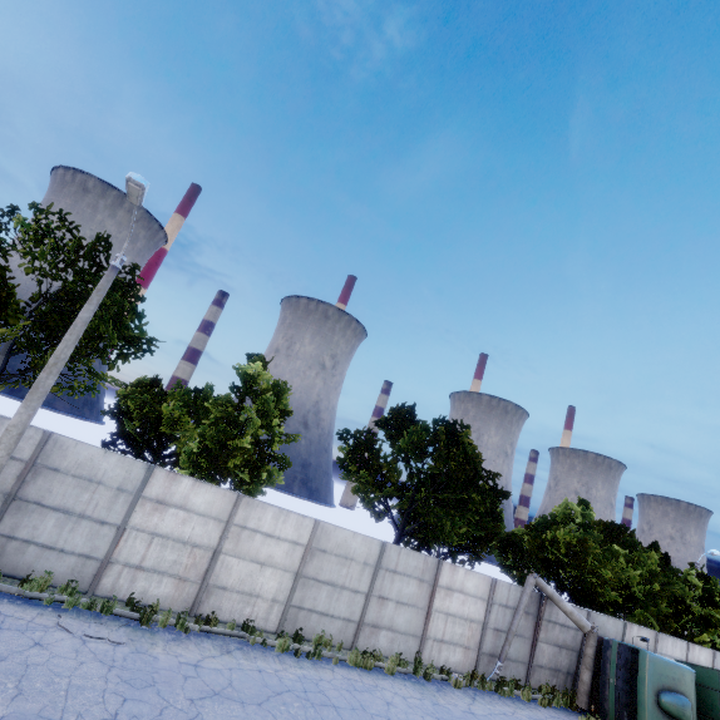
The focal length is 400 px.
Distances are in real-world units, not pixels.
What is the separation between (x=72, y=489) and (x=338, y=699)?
30.5 ft

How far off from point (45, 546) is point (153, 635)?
12.7ft

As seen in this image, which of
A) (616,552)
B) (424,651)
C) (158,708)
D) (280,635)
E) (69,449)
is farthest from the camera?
(616,552)

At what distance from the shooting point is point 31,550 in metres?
10.7

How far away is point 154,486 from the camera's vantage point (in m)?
12.2

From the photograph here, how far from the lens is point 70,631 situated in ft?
30.0

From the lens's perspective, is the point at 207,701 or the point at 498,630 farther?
the point at 498,630

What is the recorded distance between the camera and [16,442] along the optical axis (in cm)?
988

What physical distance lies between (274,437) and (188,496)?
11.2 ft

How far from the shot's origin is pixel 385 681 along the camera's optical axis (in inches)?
501

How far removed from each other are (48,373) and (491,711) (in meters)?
17.2

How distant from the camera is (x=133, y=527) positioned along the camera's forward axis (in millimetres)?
11816

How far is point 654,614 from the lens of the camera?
22642 millimetres

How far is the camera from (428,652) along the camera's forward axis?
1541 centimetres

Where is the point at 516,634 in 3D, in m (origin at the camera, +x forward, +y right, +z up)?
(17.30, 6.69, -11.80)

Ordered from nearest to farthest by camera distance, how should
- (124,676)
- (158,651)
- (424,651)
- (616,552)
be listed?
(124,676) → (158,651) → (424,651) → (616,552)

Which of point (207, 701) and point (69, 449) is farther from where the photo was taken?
point (69, 449)

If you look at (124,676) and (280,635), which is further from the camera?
(280,635)

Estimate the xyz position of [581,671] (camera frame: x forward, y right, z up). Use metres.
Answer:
(16.96, 9.29, -13.13)

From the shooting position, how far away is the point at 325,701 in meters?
10.3

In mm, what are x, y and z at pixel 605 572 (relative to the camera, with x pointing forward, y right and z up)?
(21808, 13214, -11517)

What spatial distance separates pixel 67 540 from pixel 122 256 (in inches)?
320

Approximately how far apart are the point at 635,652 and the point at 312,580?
46.4 feet
